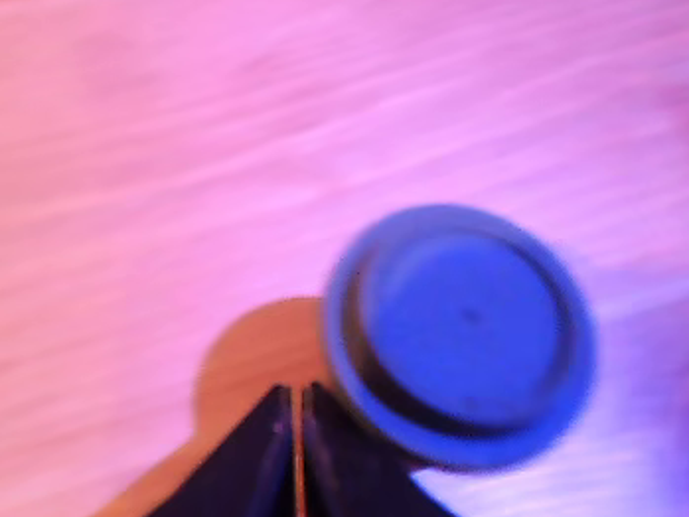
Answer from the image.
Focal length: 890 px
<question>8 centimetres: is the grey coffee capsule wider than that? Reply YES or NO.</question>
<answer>NO.</answer>
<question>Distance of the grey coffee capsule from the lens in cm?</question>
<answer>It's roughly 11.6 centimetres from the lens.</answer>
